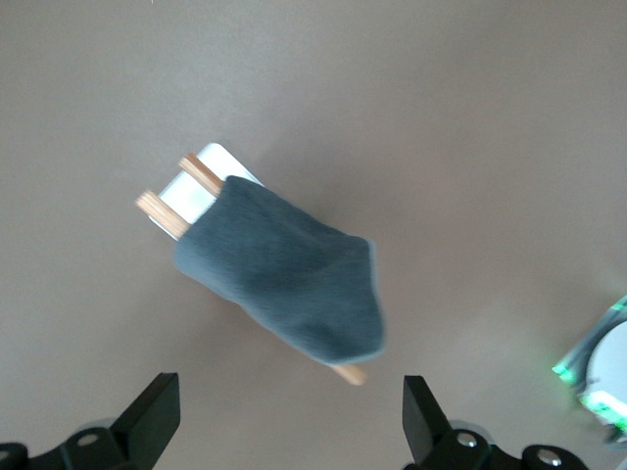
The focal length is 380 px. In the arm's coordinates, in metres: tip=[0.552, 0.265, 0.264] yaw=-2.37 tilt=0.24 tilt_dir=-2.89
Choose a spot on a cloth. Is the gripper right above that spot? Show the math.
Cloth: pixel (285, 278)
Spot straight below the gripper: (266, 283)
Gap right in the image ≈ 0.016 m
Gap up in the image ≈ 0.001 m
Image right, in the arm's axes = (cos(yaw), sin(yaw)) = (cos(-2.37), sin(-2.37)) = (-0.717, -0.697)
Image up, in the arm's axes = (-sin(yaw), cos(yaw)) = (0.697, -0.717)
Move = gap right × image right + gap up × image up = 0.016 × (-0.717, -0.697) + 0.001 × (0.697, -0.717) = (-0.011, -0.012) m
New position = tip + move = (0.552, 0.265) + (-0.011, -0.012) = (0.541, 0.253) m
Length of the move = √((-0.011)² + (-0.012)²) = 0.016 m
Lined up (within 0.02 m)? 0.016 < 0.02, so yes
